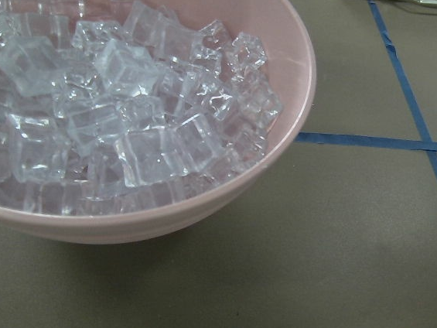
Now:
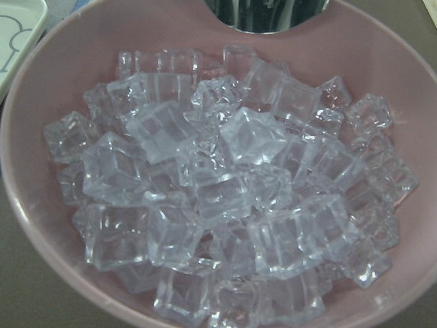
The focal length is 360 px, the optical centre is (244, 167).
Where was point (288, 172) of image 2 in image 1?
[160, 101]
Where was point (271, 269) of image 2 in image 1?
[137, 182]
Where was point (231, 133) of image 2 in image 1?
[104, 66]
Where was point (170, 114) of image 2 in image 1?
[43, 51]
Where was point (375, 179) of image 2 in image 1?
[246, 106]
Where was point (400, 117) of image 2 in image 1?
[272, 55]
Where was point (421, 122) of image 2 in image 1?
[285, 54]
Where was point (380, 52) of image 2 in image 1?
out of view
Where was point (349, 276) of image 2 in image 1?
[215, 187]
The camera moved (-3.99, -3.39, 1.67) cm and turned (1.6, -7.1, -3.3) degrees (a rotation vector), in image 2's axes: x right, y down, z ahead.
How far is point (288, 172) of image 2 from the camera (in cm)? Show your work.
In image 1: (160, 101)
Lens distortion: small
Without the rotation = (160, 101) rotated by (-1.6, 7.1, 3.3) degrees = (210, 109)
Disparity in x = 210 - 288 = -78 px
Pixels from centre = 210 - 244 = -34 px
Depth = (focal length * move right - pixels from centre * move ahead) / disparity = (360 * (-3.99) - (-34) * 1.67) / (-78) = (-1436.4 - (-56.78)) / (-78) = -1379.62 / (-78) = 17.7 cm
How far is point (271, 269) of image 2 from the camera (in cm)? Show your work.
In image 1: (137, 182)
Lens distortion: small
Without the rotation = (137, 182) rotated by (-1.6, 7.1, 3.3) degrees = (183, 187)
Disparity in x = 183 - 271 = -88 px
Pixels from centre = 183 - 244 = -61 px
Depth = (focal length * move right - pixels from centre * move ahead) / disparity = (360 * (-3.99) - (-61) * 1.67) / (-88) = (-1436.4 - (-101.87)) / (-88) = -1334.53 / (-88) = 15.2 cm
